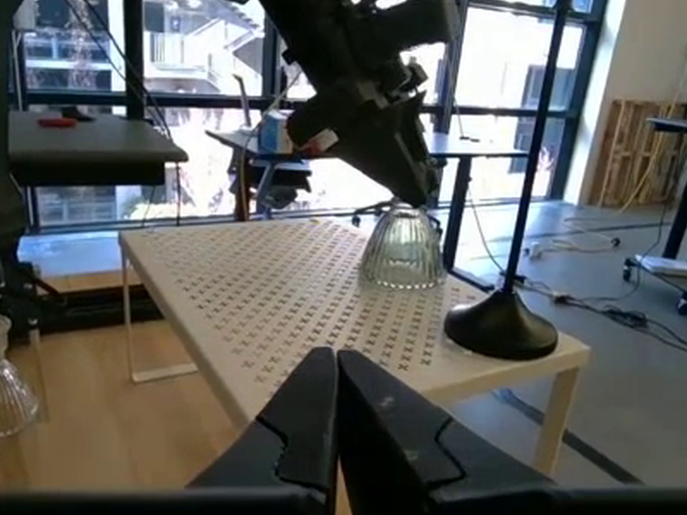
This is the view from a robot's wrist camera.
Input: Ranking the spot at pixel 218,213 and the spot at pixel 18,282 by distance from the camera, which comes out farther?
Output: The spot at pixel 218,213
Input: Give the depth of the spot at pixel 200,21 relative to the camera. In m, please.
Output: 3.39 meters
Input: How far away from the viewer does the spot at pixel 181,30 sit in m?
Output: 3.37 meters
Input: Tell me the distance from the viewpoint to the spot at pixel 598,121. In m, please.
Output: 4.94 meters
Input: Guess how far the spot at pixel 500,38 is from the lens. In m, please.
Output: 4.38 meters
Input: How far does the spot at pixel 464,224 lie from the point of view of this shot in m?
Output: 4.20 meters
